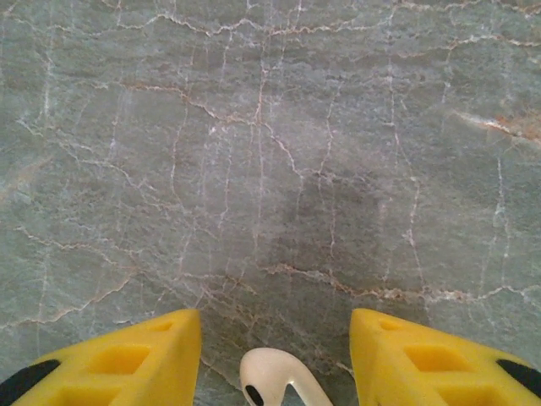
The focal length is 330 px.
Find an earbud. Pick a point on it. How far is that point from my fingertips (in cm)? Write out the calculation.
Where the fingertips would meet: at (275, 324), depth: about 9.3 cm
Earbud: at (269, 370), depth: about 9.1 cm
Forward = object depth - fingertip depth = 9.1 - 9.3 = -0.2 cm
Right of the fingertips: about -0.2 cm
Down from the fingertips: about 1.2 cm
Total distance = sqrt(forward^2 + right^2 + down^2) = sqrt((-0.2)^2 + (-0.2)^2 + 1.2^2) = 1.2 cm
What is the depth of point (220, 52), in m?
0.103
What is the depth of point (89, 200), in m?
0.109
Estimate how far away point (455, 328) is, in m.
0.090
